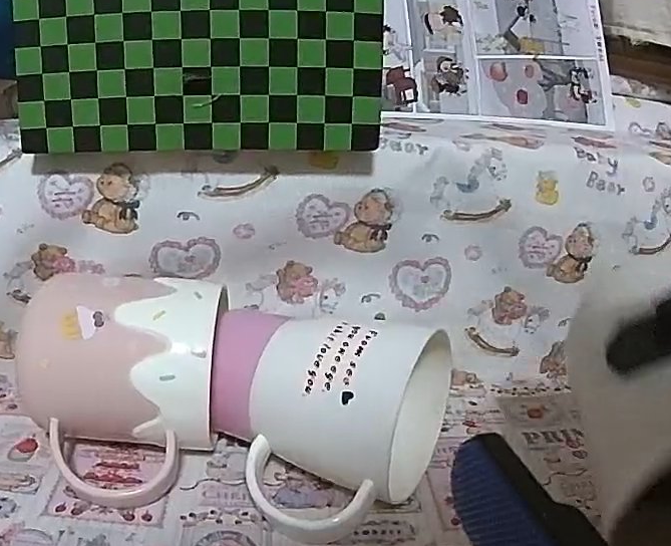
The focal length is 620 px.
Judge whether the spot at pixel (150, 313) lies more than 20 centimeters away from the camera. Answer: Yep.
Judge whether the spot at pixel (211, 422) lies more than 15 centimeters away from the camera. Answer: Yep.
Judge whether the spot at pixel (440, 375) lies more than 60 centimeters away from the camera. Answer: Nope.
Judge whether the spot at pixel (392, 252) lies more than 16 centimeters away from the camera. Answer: Yep.
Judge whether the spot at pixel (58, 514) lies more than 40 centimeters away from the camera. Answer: Nope.
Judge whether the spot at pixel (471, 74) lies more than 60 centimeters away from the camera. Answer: Nope.
